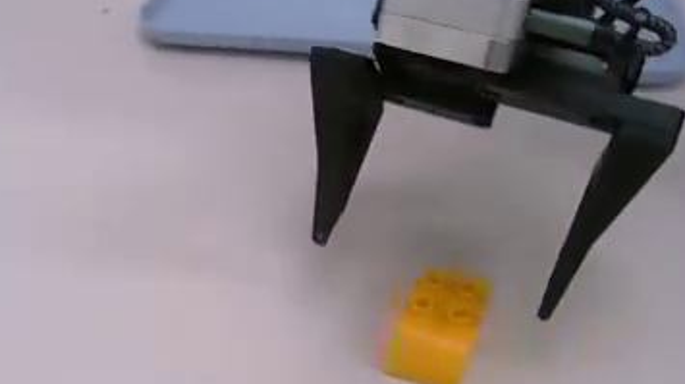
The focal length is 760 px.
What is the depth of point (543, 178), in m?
0.412
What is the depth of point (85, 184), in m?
0.418
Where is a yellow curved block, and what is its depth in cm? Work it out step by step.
Pixel: (438, 321)
Edges: (398, 315), (475, 339)
Size in pixels = √((475 - 398)² + (339 - 315)²) = 81 px
Physical size ≈ 3.2 cm
Distance from the camera = focal length × physical size / size in pixels = 760 × 3.2 / 81 = 30.0 cm
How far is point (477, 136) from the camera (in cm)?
44.4
